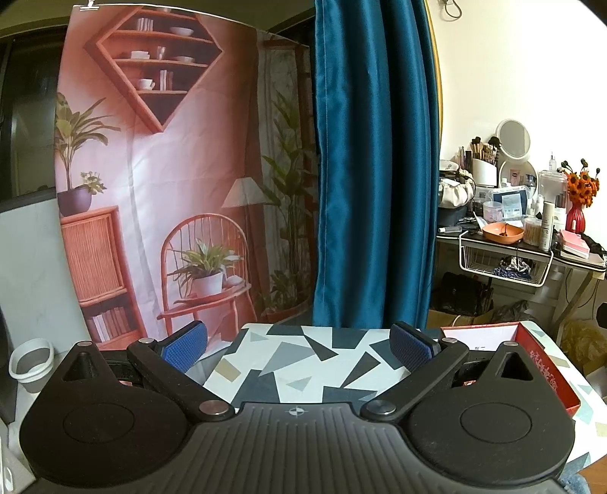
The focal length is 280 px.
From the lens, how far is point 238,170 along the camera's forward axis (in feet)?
3.824

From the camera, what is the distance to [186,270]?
3.495ft

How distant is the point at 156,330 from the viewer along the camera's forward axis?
98.9 cm

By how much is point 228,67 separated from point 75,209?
2.749ft

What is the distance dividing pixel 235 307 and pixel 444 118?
137.9cm

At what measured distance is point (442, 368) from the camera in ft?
0.245

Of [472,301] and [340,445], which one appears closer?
[340,445]

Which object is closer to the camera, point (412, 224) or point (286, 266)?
point (412, 224)

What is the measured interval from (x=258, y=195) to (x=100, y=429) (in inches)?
50.23

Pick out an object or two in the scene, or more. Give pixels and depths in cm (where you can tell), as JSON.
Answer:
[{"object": "bare patterned cloth", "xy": [300, 365], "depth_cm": 67.9}, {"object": "white bucket", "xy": [30, 361]}, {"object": "printed backdrop", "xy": [163, 182], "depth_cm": 93.0}]

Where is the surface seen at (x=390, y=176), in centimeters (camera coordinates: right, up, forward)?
(24.5, 21.1, 70.5)

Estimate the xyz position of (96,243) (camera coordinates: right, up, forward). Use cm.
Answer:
(-67.2, 4.1, 77.0)

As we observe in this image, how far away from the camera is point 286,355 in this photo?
724 millimetres

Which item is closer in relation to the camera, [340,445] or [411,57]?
[340,445]

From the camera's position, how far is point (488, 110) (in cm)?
101.4

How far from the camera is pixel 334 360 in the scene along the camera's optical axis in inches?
27.27

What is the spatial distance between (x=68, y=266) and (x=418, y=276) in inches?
45.34

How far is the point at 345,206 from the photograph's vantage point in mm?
725
